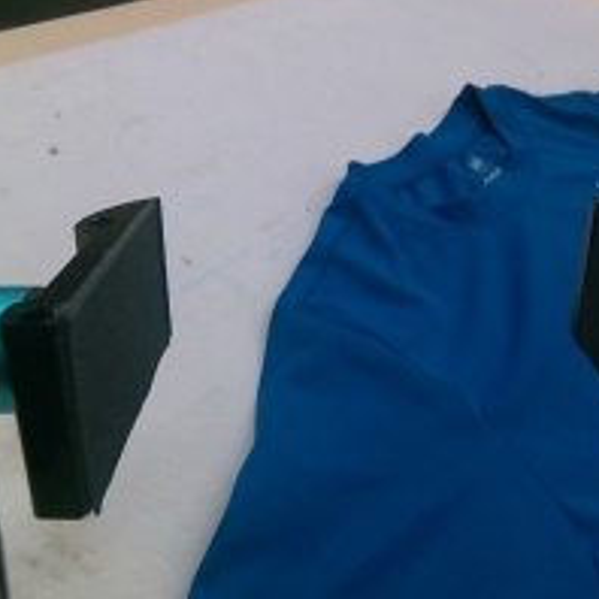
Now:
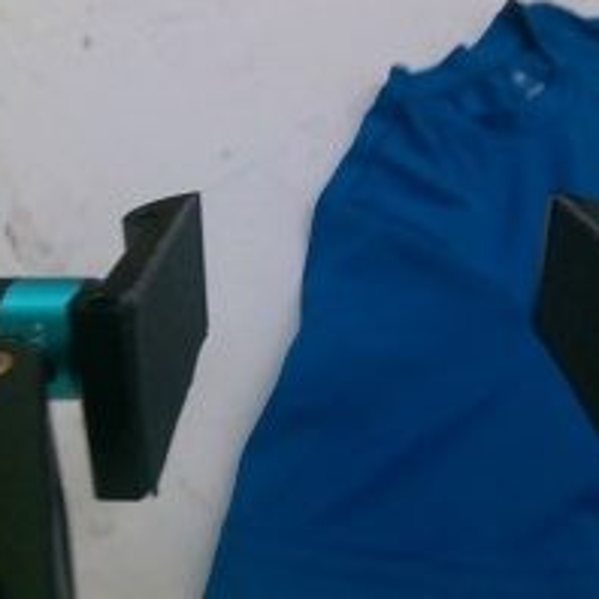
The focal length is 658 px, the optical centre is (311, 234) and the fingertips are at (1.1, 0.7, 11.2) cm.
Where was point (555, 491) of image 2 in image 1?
out of view
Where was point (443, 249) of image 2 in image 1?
[396, 354]
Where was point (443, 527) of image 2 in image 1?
out of view
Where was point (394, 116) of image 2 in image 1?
[351, 213]
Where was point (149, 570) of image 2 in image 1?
out of view
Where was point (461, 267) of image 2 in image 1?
[414, 373]
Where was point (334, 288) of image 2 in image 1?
[289, 400]
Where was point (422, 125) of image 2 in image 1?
[378, 221]
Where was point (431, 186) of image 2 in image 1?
[387, 286]
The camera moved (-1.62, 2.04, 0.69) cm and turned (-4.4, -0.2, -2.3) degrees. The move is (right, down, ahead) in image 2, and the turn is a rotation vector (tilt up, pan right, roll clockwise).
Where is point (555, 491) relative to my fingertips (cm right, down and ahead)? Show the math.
Match in image 1: out of view, so can't triangulate
Depth ≈ 17.6 cm
Right of the camera = (x - centre x) * depth / focal length = (555 - 311) * 17.6 / 658 = 6.5 cm
Down from the camera = (y - centre y) * depth / focal length = (491 - 234) * 17.6 / 658 = 6.9 cm
From the fingertips = (right, down, depth) - fingertips = (6.5, 6.9, 17.6) - (1.1, 0.7, 11.2) = (5.4, 6.2, 6.4) cm
Between the fingers? no
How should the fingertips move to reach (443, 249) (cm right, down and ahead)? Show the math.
Match in image 1: (396, 354)
Lens distortion: small
Corrected for the turn = (396, 354) rotated by (4.4, 0.2, 2.3) degrees = (394, 306)
Shift in y = 306 - 249 = 57 px
Pixels from centre = 306 - 234 = 72 px
Depth = (focal length * move down - pixels from centre * move ahead) / shift = (658 * 2.04 - 72 * 0.69) / 57 = (1342.32 - 49.68) / 57 = 1292.64 / 57 = 22.7 cm
Right of the camera = (x - centre x) * depth / focal length = (443 - 311) * 22.7 / 658 = 4.6 cm
Down from the camera = (y - centre y) * depth / focal length = (249 - 234) * 22.7 / 658 = 0.5 cm
From the fingertips = (right, down, depth) - fingertips = (4.6, 0.5, 22.7) - (1.1, 0.7, 11.2) = (3.5, -0.2, 11.5) cm
Between the fingers? no
